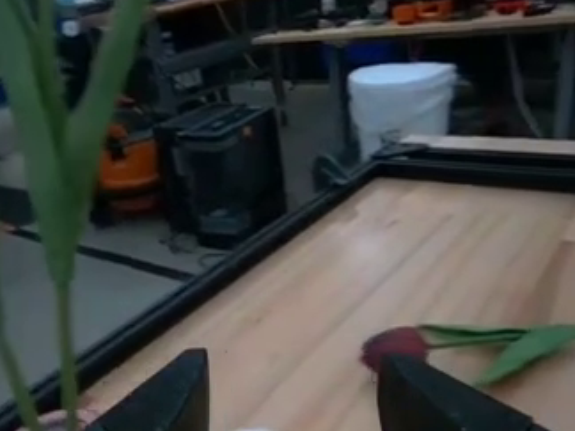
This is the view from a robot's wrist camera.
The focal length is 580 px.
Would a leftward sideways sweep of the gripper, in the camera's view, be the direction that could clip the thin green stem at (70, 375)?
Yes
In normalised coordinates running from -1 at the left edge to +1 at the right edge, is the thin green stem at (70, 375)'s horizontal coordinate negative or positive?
Negative
